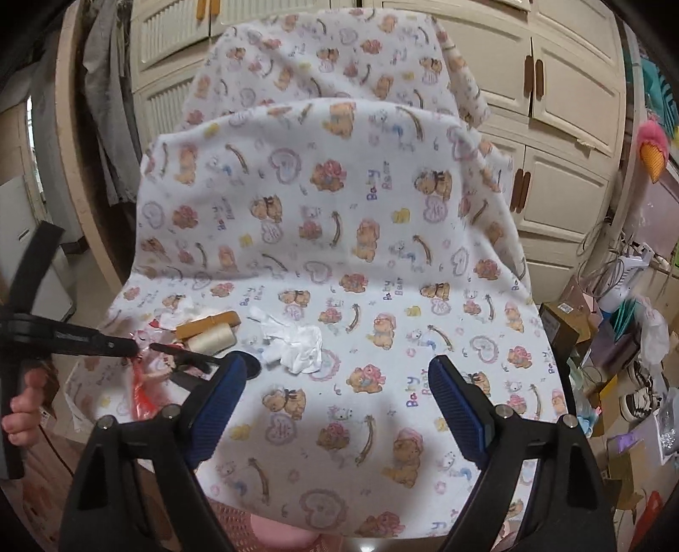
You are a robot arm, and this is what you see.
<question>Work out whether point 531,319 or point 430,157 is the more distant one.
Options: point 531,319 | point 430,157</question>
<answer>point 531,319</answer>
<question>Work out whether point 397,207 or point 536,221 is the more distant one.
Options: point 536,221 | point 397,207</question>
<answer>point 536,221</answer>
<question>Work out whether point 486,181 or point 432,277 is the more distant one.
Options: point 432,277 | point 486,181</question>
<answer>point 432,277</answer>
